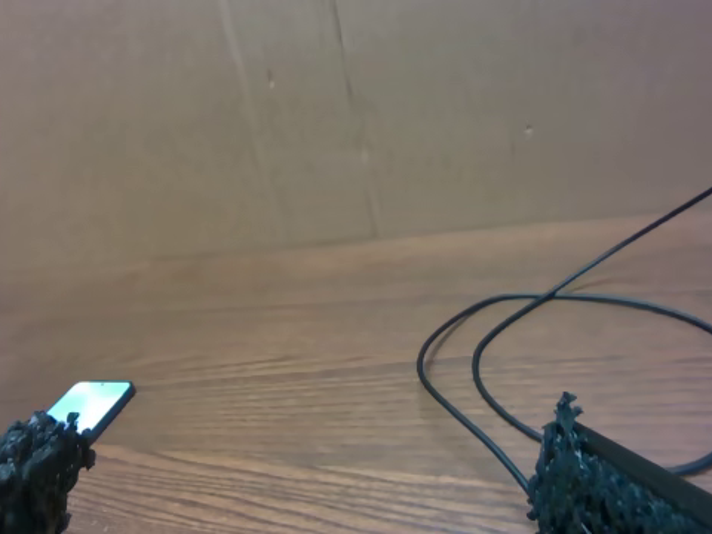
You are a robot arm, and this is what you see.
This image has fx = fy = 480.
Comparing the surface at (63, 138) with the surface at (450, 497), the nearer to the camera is the surface at (450, 497).
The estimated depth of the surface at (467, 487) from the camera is 29.5 centimetres.
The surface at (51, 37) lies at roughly 63.4 centimetres from the camera.
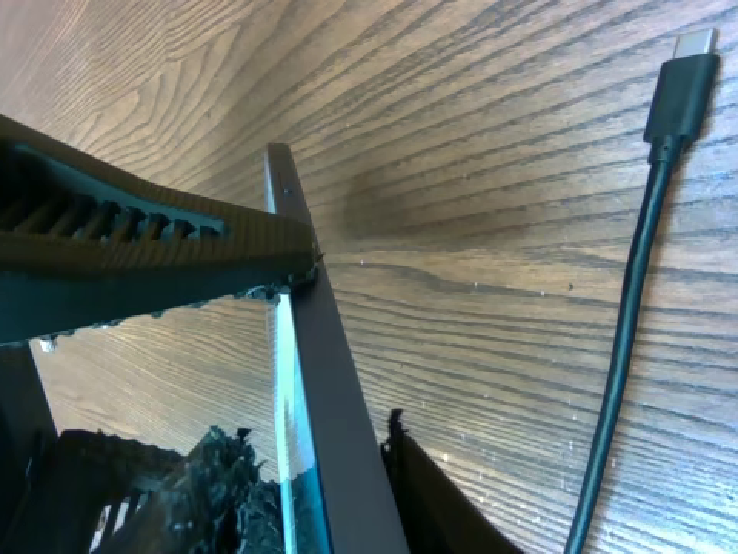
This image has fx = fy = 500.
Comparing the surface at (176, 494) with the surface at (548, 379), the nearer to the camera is the surface at (176, 494).
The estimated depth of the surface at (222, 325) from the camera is 30.9 centimetres.
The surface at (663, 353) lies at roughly 15.0 centimetres from the camera.
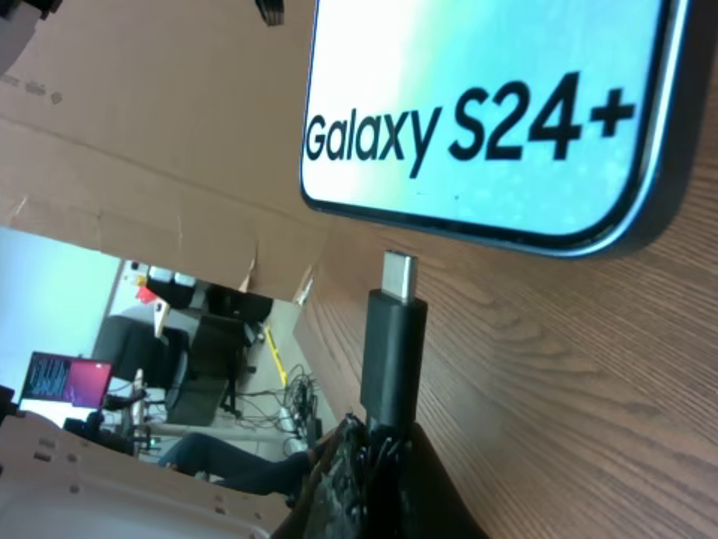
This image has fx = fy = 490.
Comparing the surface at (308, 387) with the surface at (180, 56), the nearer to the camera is the surface at (180, 56).
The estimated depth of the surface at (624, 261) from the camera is 34.5 centimetres.
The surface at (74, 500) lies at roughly 25.2 centimetres from the camera.
